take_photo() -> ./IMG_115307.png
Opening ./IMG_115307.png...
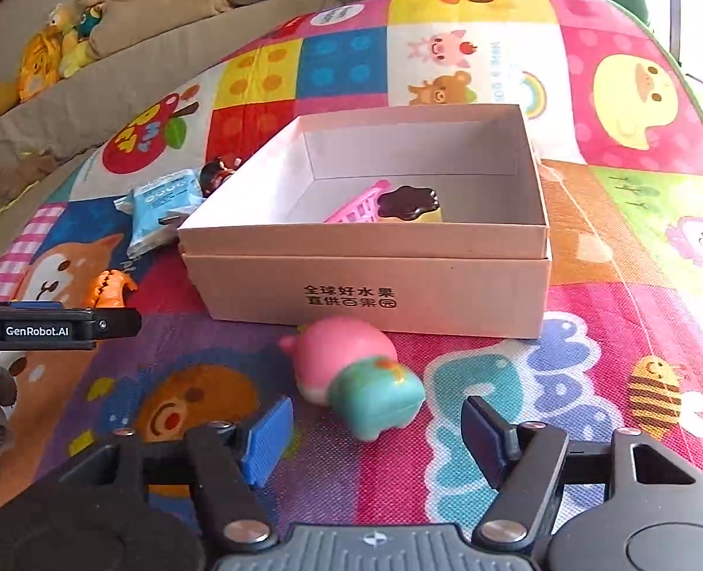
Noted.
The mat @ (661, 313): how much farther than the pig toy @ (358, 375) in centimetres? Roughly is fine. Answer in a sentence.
It's 4 centimeters deeper.
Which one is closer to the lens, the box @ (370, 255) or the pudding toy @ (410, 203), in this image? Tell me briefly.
The box, by the look of it.
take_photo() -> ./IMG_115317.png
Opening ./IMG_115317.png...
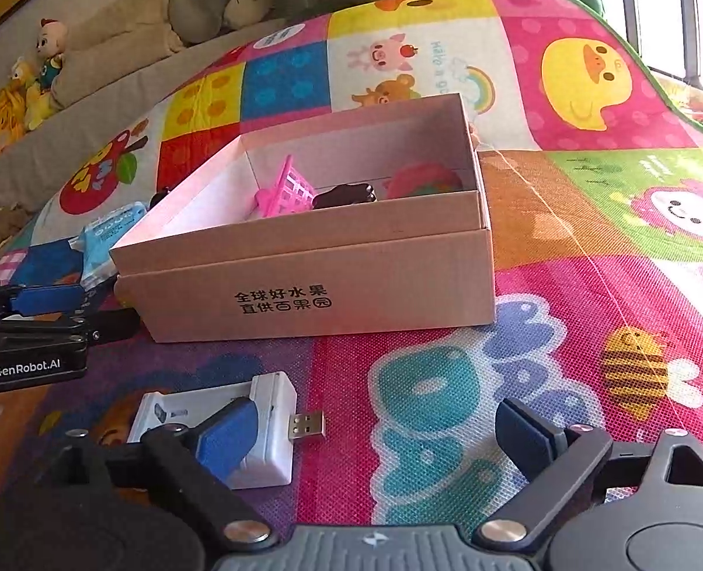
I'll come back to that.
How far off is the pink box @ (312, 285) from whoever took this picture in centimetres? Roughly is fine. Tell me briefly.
20 centimeters from the camera.
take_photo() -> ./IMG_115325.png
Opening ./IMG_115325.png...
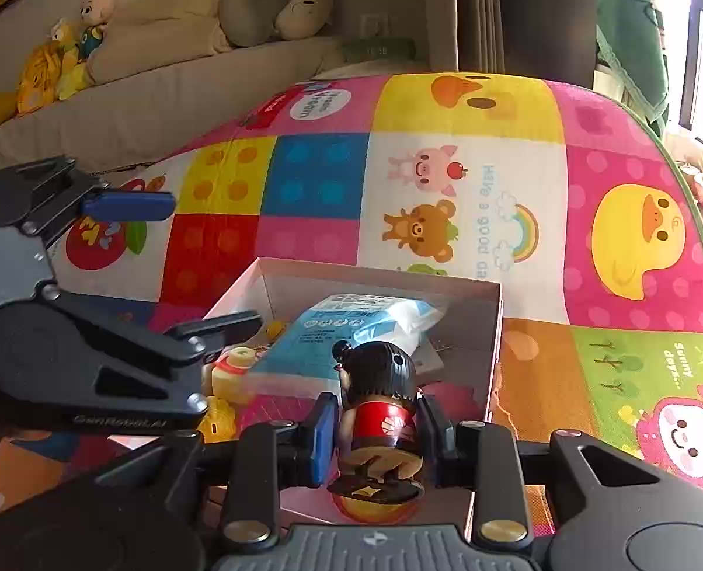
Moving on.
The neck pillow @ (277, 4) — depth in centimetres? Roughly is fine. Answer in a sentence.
It's 99 centimeters away.
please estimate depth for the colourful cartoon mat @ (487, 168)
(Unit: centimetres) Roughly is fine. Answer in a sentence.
The colourful cartoon mat @ (487, 168) sits about 40 centimeters away.
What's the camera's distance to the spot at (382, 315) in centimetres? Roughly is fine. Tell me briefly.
Looks like 26 centimeters.
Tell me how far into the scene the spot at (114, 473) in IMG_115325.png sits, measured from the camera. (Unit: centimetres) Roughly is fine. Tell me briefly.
7 centimeters or so.
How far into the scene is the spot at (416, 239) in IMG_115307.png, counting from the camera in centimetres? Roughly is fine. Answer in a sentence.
It's roughly 20 centimeters from the lens.
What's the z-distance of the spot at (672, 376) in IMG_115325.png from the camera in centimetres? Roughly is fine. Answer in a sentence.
The spot at (672, 376) in IMG_115325.png sits about 30 centimeters away.
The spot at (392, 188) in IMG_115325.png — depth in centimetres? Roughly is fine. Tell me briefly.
41 centimeters.
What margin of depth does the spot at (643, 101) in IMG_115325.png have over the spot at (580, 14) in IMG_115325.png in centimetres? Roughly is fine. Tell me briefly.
Roughly 27 centimeters farther from the camera.
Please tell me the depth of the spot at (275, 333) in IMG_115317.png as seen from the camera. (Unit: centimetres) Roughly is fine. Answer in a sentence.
It's 23 centimeters away.
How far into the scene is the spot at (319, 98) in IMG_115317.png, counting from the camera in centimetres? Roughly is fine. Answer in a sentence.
I'd estimate 43 centimeters.
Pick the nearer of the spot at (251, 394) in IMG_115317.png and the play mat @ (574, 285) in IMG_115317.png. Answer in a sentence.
The spot at (251, 394) in IMG_115317.png is closer.
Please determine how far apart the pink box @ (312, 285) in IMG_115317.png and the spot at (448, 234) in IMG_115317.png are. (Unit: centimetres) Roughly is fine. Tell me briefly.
Looks like 7 centimeters.
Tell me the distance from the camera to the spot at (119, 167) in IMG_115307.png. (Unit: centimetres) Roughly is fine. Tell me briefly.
About 46 centimeters from the camera.
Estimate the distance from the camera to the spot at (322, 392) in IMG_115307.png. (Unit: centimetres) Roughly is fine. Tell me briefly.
Roughly 18 centimeters from the viewpoint.
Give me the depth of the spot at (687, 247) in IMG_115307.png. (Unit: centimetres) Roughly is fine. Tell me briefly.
Estimated at 28 centimeters.
